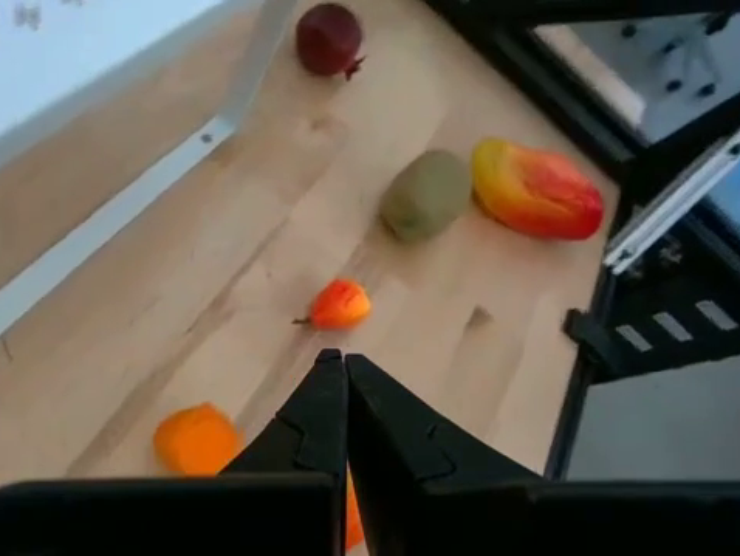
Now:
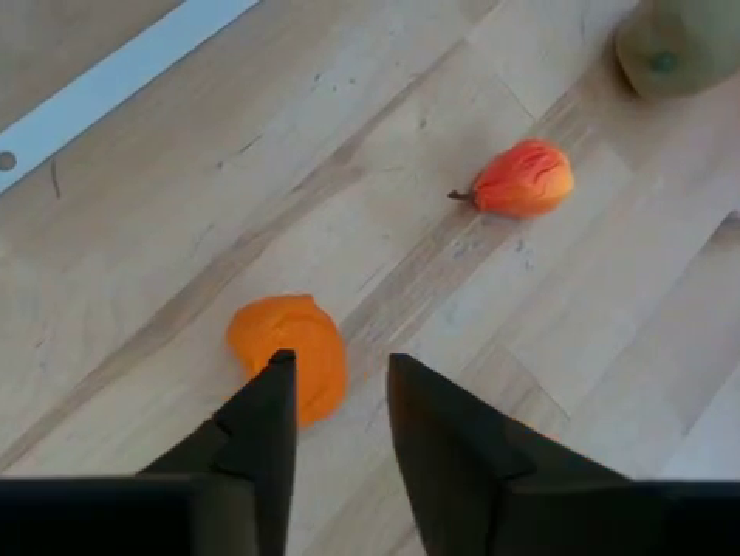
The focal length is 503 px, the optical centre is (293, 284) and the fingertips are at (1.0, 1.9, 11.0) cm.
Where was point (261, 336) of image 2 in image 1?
[179, 439]
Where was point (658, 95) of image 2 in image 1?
[413, 240]
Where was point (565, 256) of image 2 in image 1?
[378, 351]
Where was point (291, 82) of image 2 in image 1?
[176, 259]
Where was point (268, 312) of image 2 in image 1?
[182, 420]
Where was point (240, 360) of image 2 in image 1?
[165, 460]
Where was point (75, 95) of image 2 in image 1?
[18, 286]
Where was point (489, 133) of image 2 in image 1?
[314, 277]
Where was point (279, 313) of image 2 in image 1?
[190, 419]
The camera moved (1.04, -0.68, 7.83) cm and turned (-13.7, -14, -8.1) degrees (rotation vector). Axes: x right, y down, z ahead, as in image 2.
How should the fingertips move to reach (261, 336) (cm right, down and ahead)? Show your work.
Match in image 1: (179, 439)
Lens distortion: small
Without the rotation = (179, 439) rotated by (13.7, 14, 8.1) degrees = (295, 304)
Parallax in x = 295 - 261 = 34 px
Pixels from centre = 295 - 293 = 2 px
Depth = (focal length * move right - pixels from centre * move ahead) / parallax = (503 * 1.04 - 2 * 7.83) / 34 = (523.12 - 15.66) / 34 = 507.46 / 34 = 14.9 cm
Right of the camera = (x - centre x) * depth / focal length = (261 - 293) * 14.9 / 503 = -0.9 cm
Down from the camera = (y - centre y) * depth / focal length = (336 - 284) * 14.9 / 503 = 1.5 cm
Offset = (right, down, depth) - fingertips = (-0.9, 1.5, 14.9) - (1.0, 1.9, 11.0) = (-1.9, -0.4, 3.9) cm
Is that point where the fingertips would close? no
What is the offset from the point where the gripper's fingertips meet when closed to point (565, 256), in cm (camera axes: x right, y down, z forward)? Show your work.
Match in image 1: (378, 351)
Lens distortion: small
Without the rotation = (378, 351) rotated by (13.7, 14, 8.1) degrees = (509, 252)
Parallax in x = 509 - 565 = -56 px
Pixels from centre = 509 - 293 = 216 px
Depth = (focal length * move right - pixels from centre * move ahead) / parallax = (503 * 1.04 - 216 * 7.83) / (-56) = (523.12 - 1691.28) / (-56) = -1168.16 / (-56) = 20.9 cm
Right of the camera = (x - centre x) * depth / focal length = (565 - 293) * 20.9 / 503 = 11.3 cm
Down from the camera = (y - centre y) * depth / focal length = (256 - 284) * 20.9 / 503 = -1.2 cm
Offset = (right, down, depth) - fingertips = (11.3, -1.2, 20.9) - (1.0, 1.9, 11.0) = (10.3, -3.1, 9.9) cm
Is that point where the fingertips would close? no
